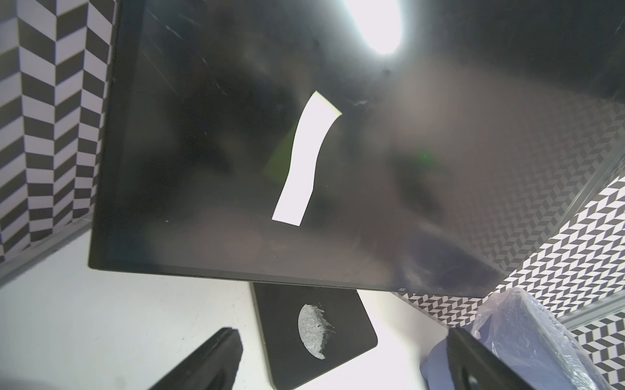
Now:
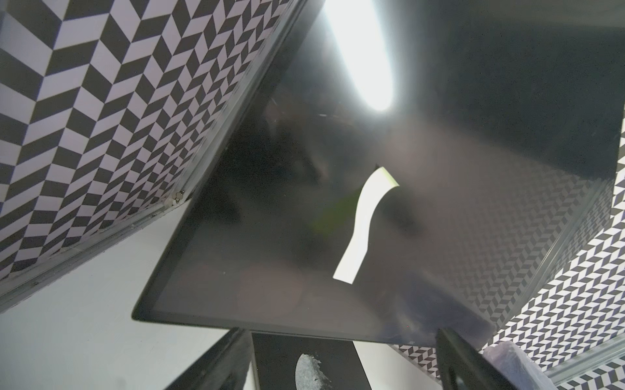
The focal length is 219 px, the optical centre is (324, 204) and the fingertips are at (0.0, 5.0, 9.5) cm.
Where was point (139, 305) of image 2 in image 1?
[91, 255]
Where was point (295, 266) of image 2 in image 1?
[248, 214]
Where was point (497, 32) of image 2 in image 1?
out of view
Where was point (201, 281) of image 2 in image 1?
[148, 231]
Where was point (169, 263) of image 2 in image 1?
[103, 212]
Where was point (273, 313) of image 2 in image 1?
[238, 261]
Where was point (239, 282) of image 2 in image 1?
[189, 231]
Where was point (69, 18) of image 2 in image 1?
out of view
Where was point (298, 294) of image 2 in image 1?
[259, 243]
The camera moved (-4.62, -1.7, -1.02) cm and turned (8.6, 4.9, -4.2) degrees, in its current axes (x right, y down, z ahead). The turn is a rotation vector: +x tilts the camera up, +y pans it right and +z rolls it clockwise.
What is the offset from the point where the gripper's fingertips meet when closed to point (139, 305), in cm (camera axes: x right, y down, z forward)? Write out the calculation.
Same point in image 1: (91, 255)
Lens distortion: small
With the camera's turn undone = (91, 255) rotated by (-8.6, -4.9, 4.2) degrees = (30, 278)
Shift in x = 30 - 139 = -109 px
Pixels from centre = 30 - 324 = -294 px
Depth = (focal length × move right - pixels from centre × move ahead) / shift = (219 × (-4.62) - (-294) × (-1.02)) / (-109) = (-1011.78 - 299.88) / (-109) = -1311.66 / (-109) = 12.0 cm
Right of the camera ≈ -10.3 cm
Down from the camera ≈ 5.2 cm
From the fingertips = (right, down, depth) - fingertips = (-10.3, 5.2, 12.0) - (0.0, 5.0, 9.5) = (-10.3, 0.2, 2.5) cm
Would the fingertips close on that exact spot? no
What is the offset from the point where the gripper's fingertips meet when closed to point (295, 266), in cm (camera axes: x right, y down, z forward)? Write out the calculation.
Same point in image 1: (248, 214)
Lens distortion: small
With the camera's turn undone = (248, 214) rotated by (-8.6, -4.9, 4.2) degrees = (223, 242)
Shift in x = 223 - 295 = -72 px
Pixels from centre = 223 - 324 = -101 px
Depth = (focal length × move right - pixels from centre × move ahead) / shift = (219 × (-4.62) - (-101) × (-1.02)) / (-72) = (-1011.78 - 103.02) / (-72) = -1114.8 / (-72) = 15.5 cm
Right of the camera ≈ -2.1 cm
Down from the camera ≈ 4.1 cm
From the fingertips = (right, down, depth) - fingertips = (-2.1, 4.1, 15.5) - (0.0, 5.0, 9.5) = (-2.1, -0.9, 6.0) cm
Would the fingertips close on that exact spot? no
